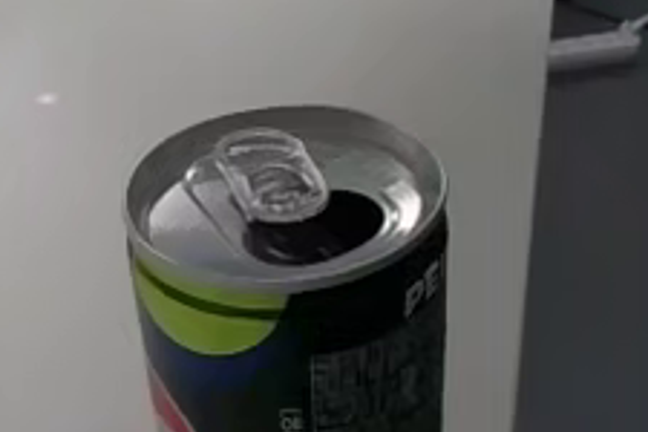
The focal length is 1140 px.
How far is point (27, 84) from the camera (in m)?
0.454
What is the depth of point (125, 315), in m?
0.325
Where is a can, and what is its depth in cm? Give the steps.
Location: (286, 401)
Edges: (151, 400), (442, 400)
Apparent size = 442 - 151 = 291 px
Actual size: about 5.0 cm
Distance = focal length * actual size / apparent size = 1140 * 5.0 / 291 = 19.6 cm
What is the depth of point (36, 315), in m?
0.329
